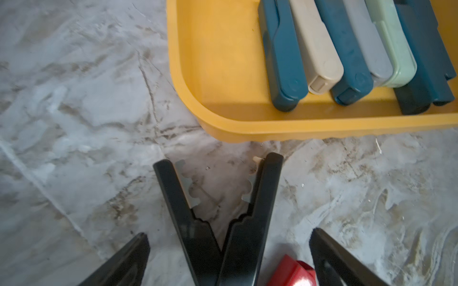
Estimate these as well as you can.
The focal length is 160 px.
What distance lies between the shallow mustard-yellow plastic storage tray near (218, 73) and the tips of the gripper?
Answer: 162 millimetres.
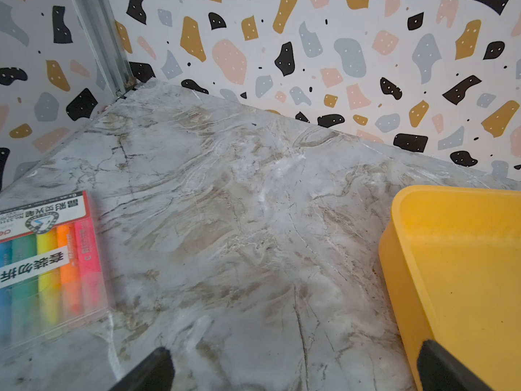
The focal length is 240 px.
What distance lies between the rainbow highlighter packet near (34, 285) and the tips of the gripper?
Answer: 232 millimetres.
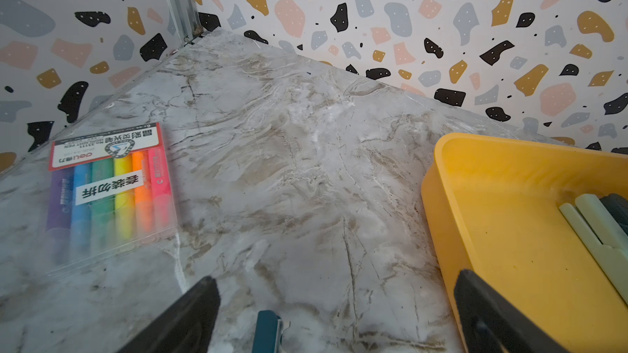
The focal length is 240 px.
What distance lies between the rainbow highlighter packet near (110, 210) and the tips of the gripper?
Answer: 226 millimetres.
